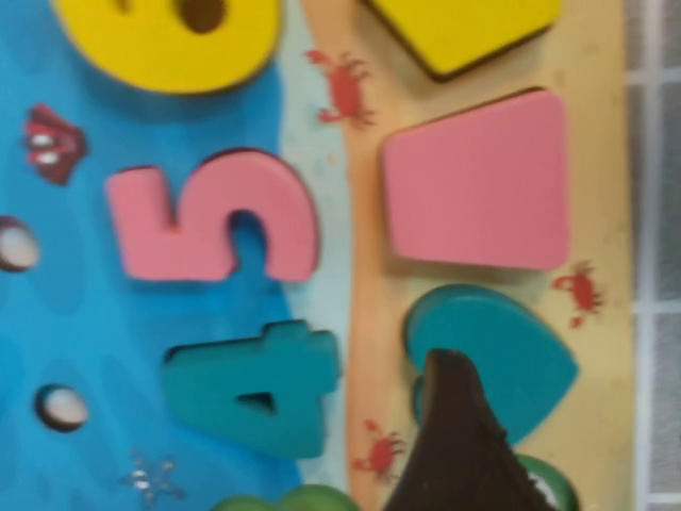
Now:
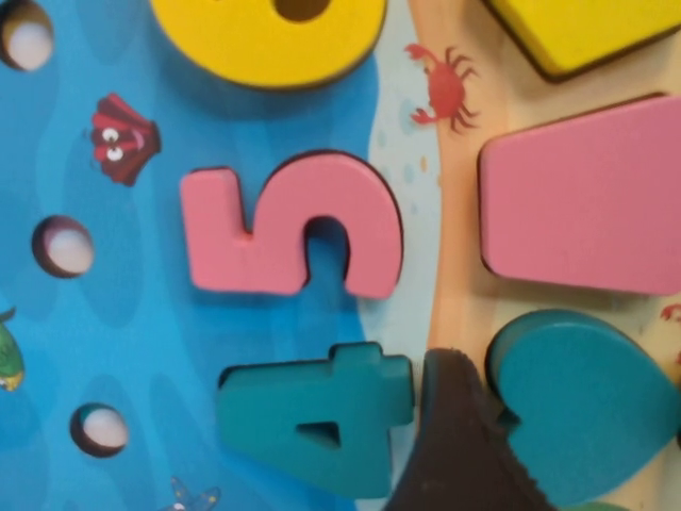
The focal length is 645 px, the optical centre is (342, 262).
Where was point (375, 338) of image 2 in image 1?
[301, 316]
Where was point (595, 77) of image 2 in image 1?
[481, 72]
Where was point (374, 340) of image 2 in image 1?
[301, 318]
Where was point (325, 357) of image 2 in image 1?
[257, 335]
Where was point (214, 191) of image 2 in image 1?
[140, 189]
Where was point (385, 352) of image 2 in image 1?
[312, 329]
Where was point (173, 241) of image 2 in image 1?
[110, 236]
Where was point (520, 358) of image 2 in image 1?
[427, 329]
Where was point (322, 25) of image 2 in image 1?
[224, 35]
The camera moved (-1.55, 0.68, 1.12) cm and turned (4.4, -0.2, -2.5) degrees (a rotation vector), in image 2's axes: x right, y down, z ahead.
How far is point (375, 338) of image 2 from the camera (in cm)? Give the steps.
Same point in image 1: (301, 316)
Lens distortion: small
Without the rotation = (301, 316) rotated by (-4.4, 0.2, 2.5) degrees = (299, 364)
Parallax in x = 299 - 375 = -76 px
Pixels from centre = 299 - 342 = -43 px
Depth = (focal length × move right - pixels from centre × move ahead) / parallax = (645 × (-1.55) - (-43) × 1.12) / (-76) = (-999.75 - (-48.16)) / (-76) = -951.59 / (-76) = 12.5 cm
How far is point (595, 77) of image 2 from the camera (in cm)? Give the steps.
Same point in image 1: (481, 72)
Lens distortion: small
Without the rotation = (481, 72) rotated by (-4.4, 0.2, 2.5) degrees = (488, 131)
Parallax in x = 488 - 595 = -107 px
Pixels from centre = 488 - 342 = 146 px
Depth = (focal length × move right - pixels from centre × move ahead) / parallax = (645 × (-1.55) - 146 × 1.12) / (-107) = (-999.75 - 163.52) / (-107) = -1163.27 / (-107) = 10.9 cm
